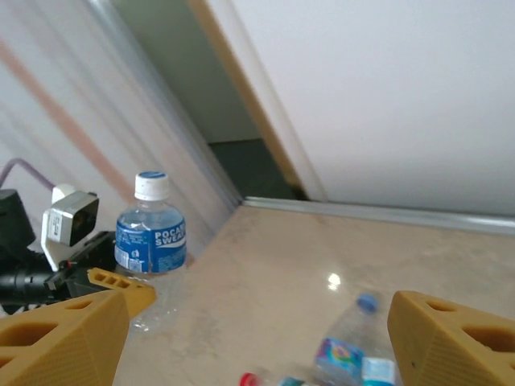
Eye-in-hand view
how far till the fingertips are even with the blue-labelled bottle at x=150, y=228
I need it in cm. 17.1cm
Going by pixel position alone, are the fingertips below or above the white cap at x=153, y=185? Below
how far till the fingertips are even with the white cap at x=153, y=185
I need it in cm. 19.0cm
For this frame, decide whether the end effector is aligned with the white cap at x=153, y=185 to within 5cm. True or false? False
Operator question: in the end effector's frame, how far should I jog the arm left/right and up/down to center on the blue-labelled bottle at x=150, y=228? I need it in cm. Left: 9.8cm, then down: 8.7cm
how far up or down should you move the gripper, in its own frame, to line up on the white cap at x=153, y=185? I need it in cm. Down: 5.2cm
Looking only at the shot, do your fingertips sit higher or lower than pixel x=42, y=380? Higher
